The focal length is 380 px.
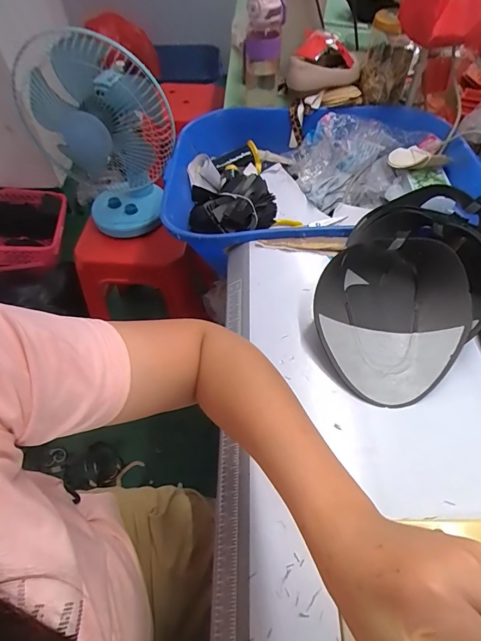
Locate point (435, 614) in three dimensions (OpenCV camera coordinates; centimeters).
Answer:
(7.5, 11.3, 14.7)

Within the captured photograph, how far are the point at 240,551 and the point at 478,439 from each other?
0.294m

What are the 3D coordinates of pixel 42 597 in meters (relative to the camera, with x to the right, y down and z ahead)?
(-0.124, 0.173, 0.239)

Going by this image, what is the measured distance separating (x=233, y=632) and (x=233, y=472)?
0.138 metres

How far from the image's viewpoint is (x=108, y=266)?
1.000 meters

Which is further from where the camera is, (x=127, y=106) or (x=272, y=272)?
(x=127, y=106)

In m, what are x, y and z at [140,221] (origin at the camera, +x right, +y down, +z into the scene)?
(-0.275, -0.272, 1.051)

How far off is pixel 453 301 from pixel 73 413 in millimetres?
464

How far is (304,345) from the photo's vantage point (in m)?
0.517

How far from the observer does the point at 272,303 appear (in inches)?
22.31

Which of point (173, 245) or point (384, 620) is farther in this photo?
point (173, 245)

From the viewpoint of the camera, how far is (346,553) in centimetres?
19.1

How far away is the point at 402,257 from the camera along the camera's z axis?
0.591 m

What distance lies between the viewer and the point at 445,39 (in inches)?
30.25

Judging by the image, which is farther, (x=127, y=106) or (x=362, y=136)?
(x=362, y=136)

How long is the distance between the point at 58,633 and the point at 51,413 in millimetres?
139

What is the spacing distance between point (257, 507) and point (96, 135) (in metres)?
0.789

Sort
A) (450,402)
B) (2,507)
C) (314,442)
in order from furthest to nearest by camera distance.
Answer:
(450,402), (314,442), (2,507)

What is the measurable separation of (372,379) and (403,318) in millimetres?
105

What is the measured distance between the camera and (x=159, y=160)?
34.94 inches

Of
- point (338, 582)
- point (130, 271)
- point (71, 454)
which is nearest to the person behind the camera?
point (338, 582)

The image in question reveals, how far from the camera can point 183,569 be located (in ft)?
1.534

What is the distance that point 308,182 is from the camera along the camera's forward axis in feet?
2.999
